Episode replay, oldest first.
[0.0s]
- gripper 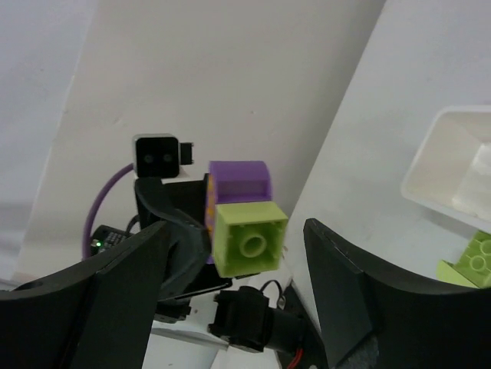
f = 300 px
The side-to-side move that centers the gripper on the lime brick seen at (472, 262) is 20 cm to the right.
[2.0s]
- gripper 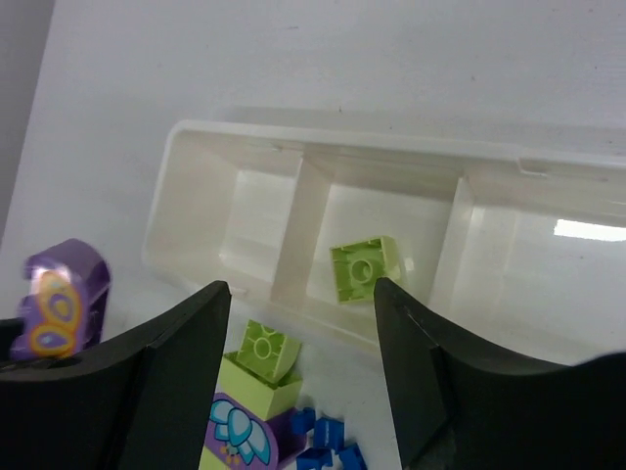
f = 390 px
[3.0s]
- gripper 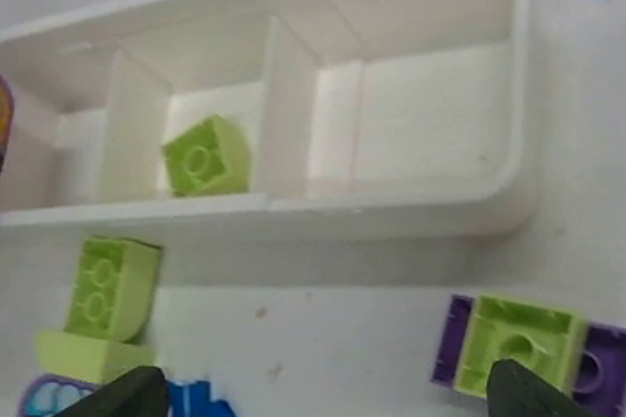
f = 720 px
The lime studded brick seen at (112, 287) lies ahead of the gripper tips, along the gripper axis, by 13 cm.
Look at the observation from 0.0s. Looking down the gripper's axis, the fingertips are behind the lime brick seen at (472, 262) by 3 cm.
